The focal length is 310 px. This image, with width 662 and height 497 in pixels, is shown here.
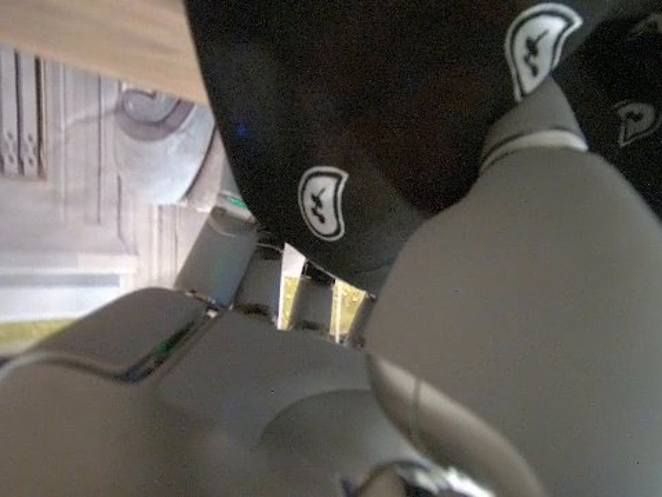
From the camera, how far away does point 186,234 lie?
1.150 ft

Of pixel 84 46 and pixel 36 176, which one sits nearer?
pixel 84 46

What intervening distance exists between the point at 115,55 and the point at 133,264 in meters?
0.179

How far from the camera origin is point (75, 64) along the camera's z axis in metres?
0.277

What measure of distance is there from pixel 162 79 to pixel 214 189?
0.107 metres

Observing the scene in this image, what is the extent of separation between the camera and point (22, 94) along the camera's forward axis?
11.59 inches

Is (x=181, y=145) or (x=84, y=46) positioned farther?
(x=181, y=145)

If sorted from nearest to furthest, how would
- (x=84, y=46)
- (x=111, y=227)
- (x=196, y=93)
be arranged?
(x=84, y=46) → (x=196, y=93) → (x=111, y=227)

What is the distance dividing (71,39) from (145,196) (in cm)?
13.1

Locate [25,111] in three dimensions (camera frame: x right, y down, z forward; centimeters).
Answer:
(-27.5, -11.4, 29.6)

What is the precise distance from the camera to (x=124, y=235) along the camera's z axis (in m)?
0.329

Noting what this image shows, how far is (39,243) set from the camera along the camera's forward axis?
30.5 cm

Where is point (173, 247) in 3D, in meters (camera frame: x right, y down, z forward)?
(-0.173, 0.000, 0.347)

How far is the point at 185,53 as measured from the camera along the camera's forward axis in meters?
0.234

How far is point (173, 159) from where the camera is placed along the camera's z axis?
0.340 meters

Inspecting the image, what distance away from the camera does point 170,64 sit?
25.3cm

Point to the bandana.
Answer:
(355, 124)

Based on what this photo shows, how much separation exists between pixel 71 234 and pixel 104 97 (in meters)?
0.127
